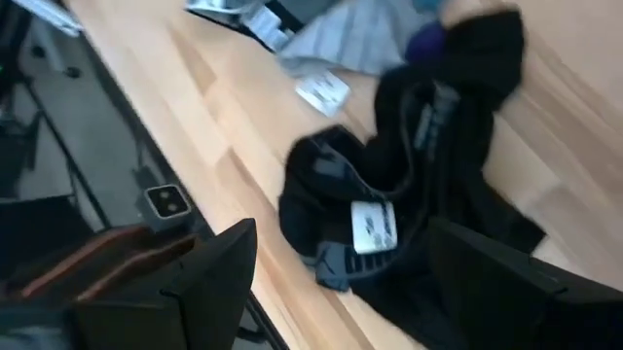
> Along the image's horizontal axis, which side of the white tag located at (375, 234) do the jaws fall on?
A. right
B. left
B
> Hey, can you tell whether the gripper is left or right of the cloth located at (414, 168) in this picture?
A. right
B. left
B
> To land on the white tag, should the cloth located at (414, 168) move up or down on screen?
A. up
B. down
B
